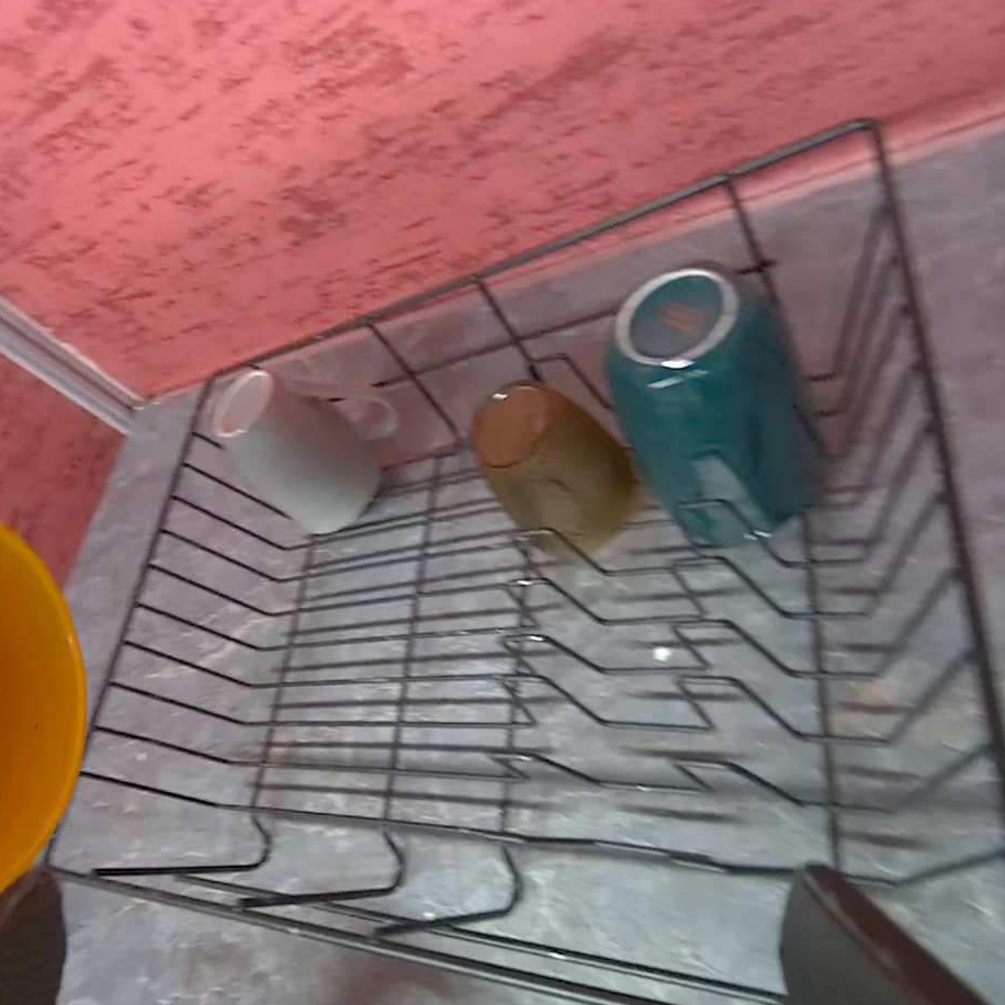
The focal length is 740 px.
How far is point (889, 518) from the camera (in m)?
0.352
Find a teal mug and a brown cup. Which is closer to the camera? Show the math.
Teal mug: pixel (706, 381), depth ~ 28.7 cm
Brown cup: pixel (560, 472), depth ~ 36.8 cm
Depths: 28.7 < 36.8
Answer: teal mug
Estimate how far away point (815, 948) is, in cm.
8.5
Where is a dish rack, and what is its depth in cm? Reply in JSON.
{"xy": [450, 746], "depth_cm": 43.7}
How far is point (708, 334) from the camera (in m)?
0.288
